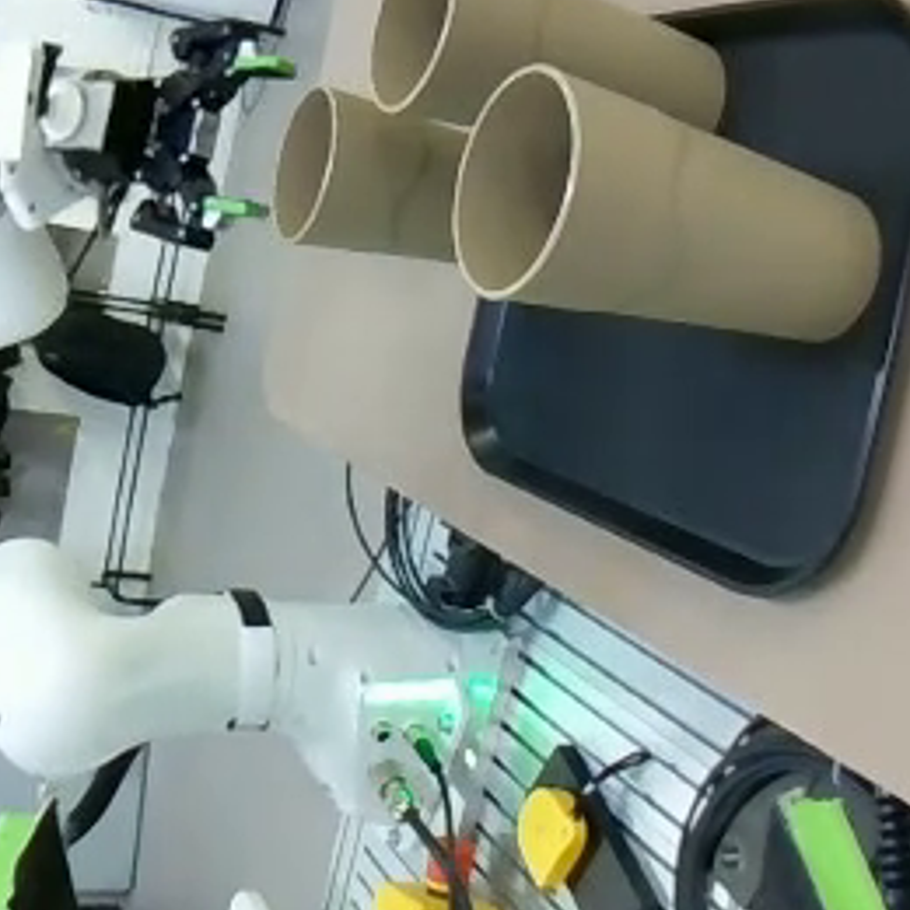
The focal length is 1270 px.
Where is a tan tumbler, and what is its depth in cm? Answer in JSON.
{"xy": [600, 204], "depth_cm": 41.2}
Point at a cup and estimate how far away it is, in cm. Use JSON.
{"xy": [365, 176], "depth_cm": 62.4}
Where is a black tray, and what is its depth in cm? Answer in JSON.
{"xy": [715, 449], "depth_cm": 57.1}
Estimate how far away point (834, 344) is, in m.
0.505
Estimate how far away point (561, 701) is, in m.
0.917
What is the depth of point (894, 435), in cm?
47.3
